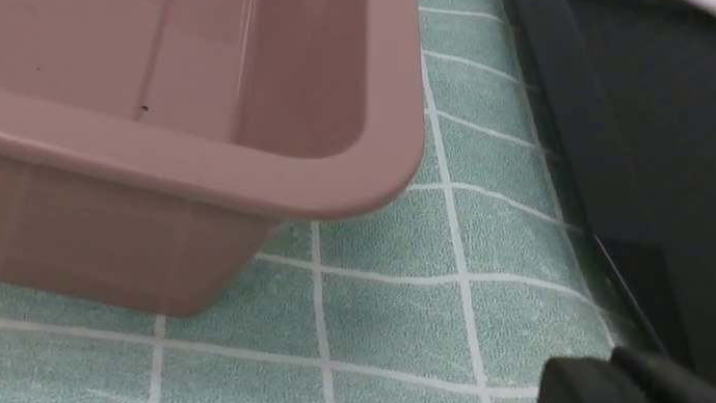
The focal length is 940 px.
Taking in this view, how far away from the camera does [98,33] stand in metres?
0.338

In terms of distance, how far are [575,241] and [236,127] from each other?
12.6 centimetres

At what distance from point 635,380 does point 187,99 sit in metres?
0.244

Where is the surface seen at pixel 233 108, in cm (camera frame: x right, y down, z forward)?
(-4.5, -3.4, 33.6)

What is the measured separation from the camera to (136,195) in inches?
7.89

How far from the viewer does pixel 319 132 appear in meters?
0.244

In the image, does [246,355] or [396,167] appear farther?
[246,355]

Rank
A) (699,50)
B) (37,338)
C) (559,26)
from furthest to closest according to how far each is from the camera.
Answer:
(699,50) > (559,26) > (37,338)

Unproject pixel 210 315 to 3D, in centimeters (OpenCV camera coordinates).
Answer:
(-4.2, 3.3, 26.6)

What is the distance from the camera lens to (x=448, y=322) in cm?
29.5

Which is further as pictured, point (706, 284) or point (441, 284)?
point (706, 284)

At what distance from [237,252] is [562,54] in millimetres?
202

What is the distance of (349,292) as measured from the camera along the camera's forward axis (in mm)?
290

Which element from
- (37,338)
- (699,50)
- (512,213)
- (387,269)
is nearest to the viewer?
(37,338)

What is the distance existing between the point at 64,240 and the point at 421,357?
114 mm

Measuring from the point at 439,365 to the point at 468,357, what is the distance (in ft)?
0.036

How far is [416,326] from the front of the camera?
0.290 meters

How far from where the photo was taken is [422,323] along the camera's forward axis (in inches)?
11.46

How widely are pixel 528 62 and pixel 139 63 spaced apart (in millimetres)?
173

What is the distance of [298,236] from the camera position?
0.299 meters

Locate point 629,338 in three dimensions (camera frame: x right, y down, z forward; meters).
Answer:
(0.086, 0.044, 0.317)

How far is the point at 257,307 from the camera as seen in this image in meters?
0.273
